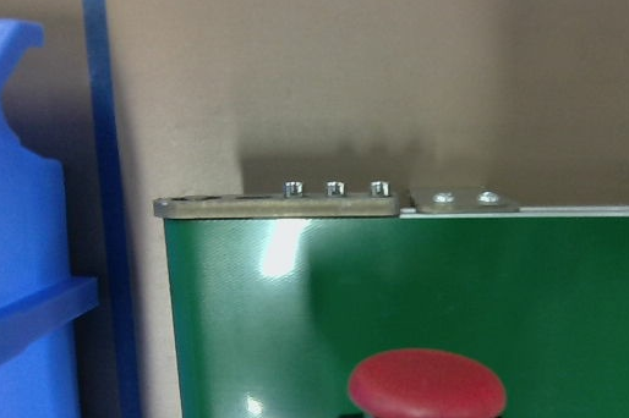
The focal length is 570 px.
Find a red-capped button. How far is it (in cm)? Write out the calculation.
Location: (431, 390)
Edges: (349, 391), (504, 391)
Size in the image = 504 − 349 = 155 px
Physical size ≈ 4.1 cm
Distance from the camera = focal length × physical size / size in the image = 570 × 4.1 / 155 = 15.1 cm
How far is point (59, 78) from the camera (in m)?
0.24
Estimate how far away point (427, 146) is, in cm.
24.7
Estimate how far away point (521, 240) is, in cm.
18.3
